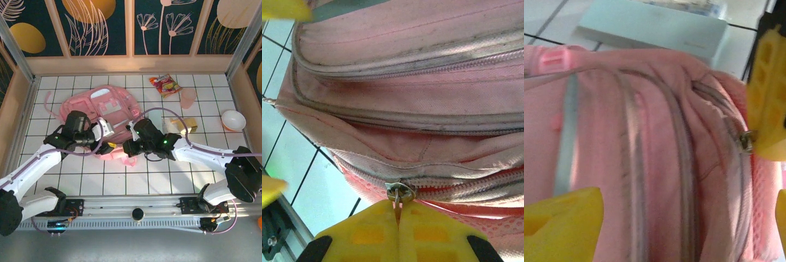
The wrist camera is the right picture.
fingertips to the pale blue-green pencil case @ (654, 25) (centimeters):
left: 4.2; up: 2.5; forward: 26.7
